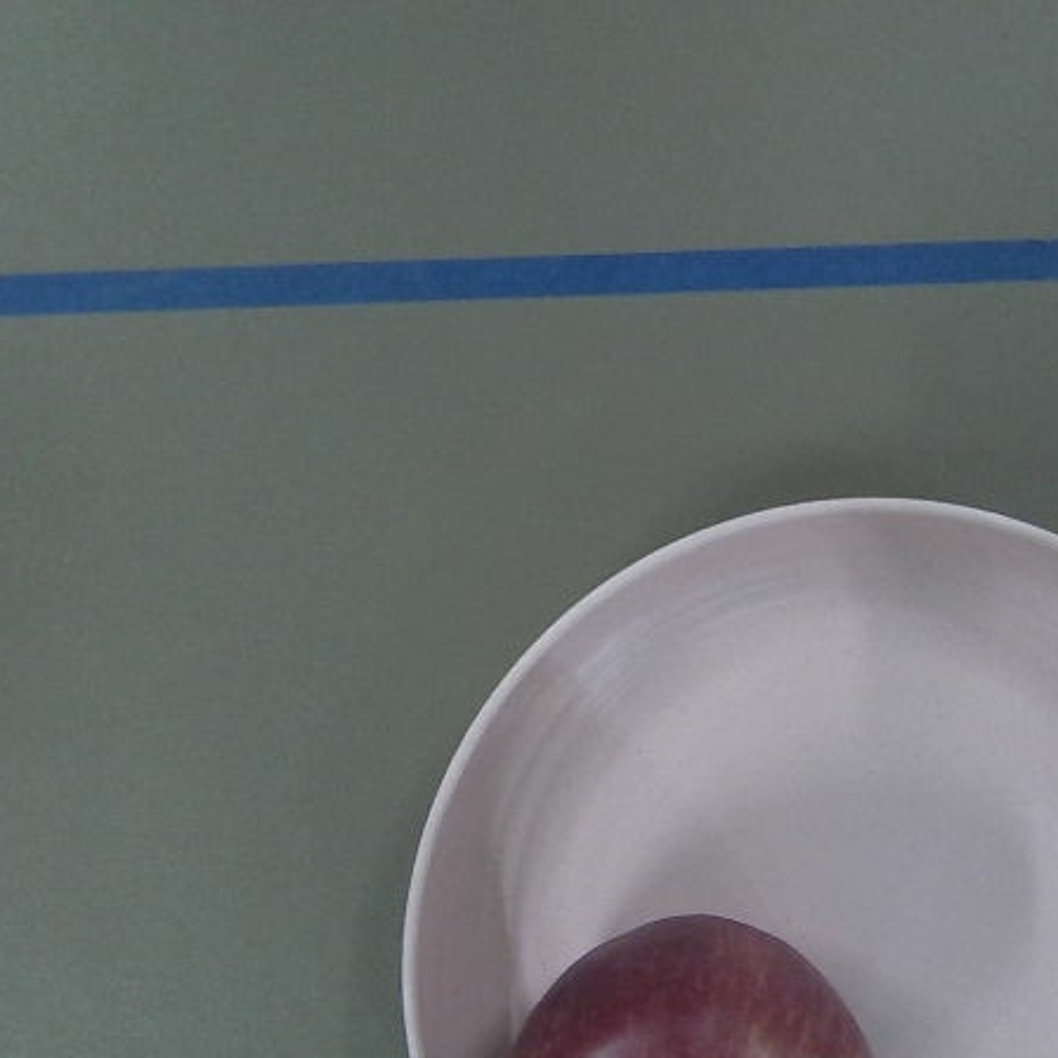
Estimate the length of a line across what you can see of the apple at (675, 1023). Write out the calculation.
Physical size ≈ 6.3 cm
Endpoints: (525, 1023), (856, 1023)
Size in the image = 856 − 525 = 331 px
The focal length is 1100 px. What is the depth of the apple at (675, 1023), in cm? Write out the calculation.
Depth = focal length × physical size ÷ size in the image = 1100 × 6.3 ÷ 331 = 20.9 cm
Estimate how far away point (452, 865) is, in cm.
24.1
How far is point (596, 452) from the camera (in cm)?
26.1
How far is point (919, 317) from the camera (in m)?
0.26
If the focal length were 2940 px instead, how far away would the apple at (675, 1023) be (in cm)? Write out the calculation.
Depth = focal length × physical size ÷ size in the image = 2940 × 6.3 ÷ 331 = 56.0 cm
